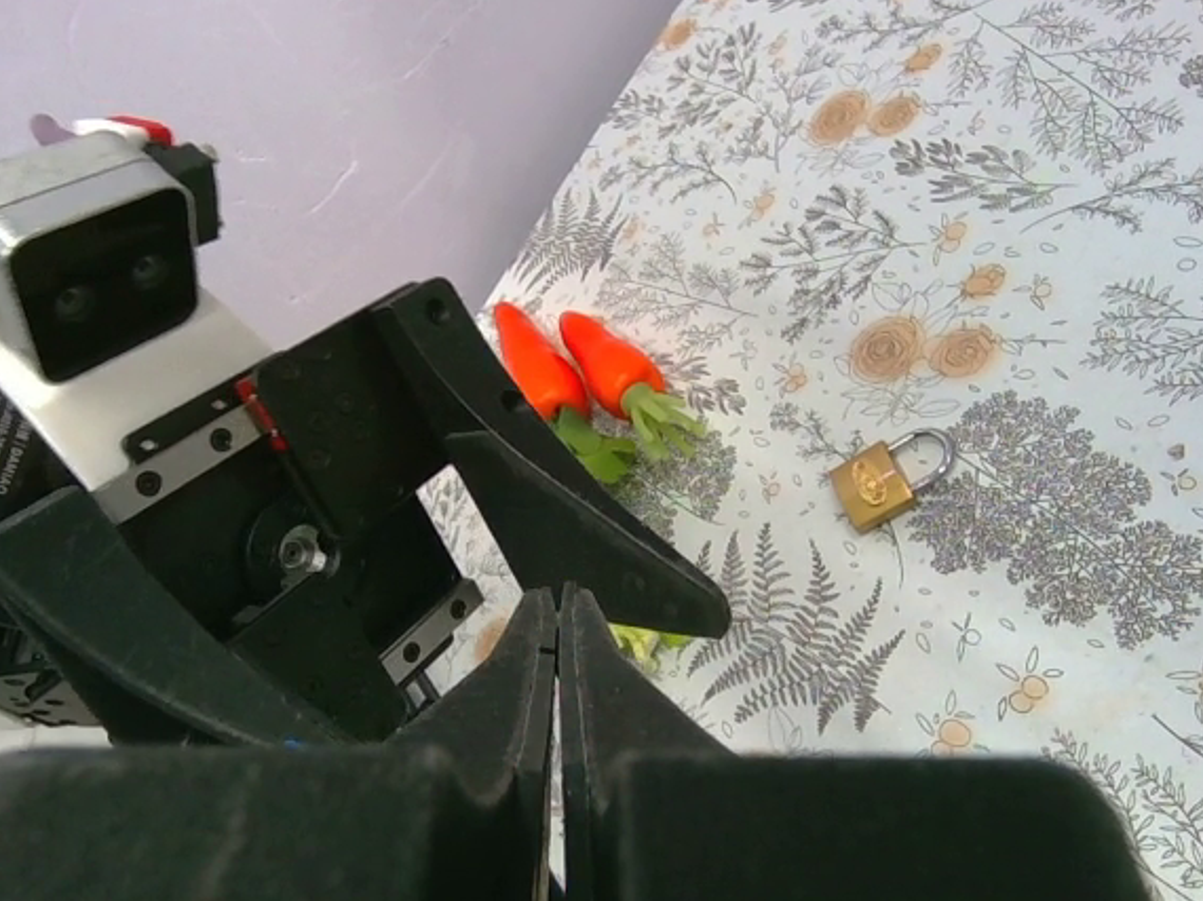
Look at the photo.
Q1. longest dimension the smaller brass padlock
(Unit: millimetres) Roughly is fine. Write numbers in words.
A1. fifty-six millimetres

